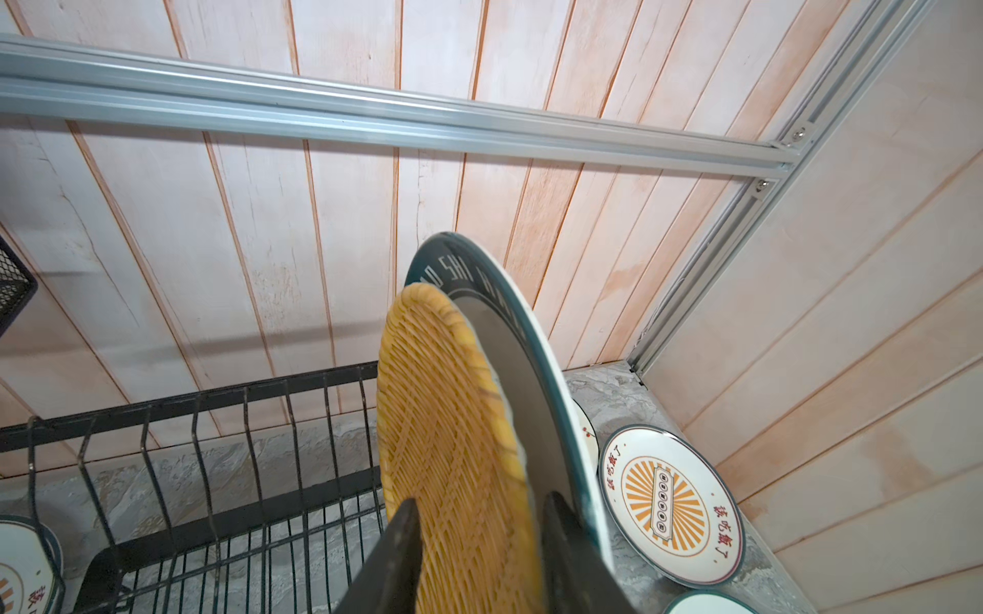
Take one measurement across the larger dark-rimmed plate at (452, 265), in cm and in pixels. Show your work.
Actual size: about 12.5 cm
Opposite edges: (434, 235), (611, 556)
Size in the image = sqrt((611 - 434)^2 + (556 - 235)^2) = 367 px
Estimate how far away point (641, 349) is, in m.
0.680
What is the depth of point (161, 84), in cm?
20.7
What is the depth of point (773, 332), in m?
0.496
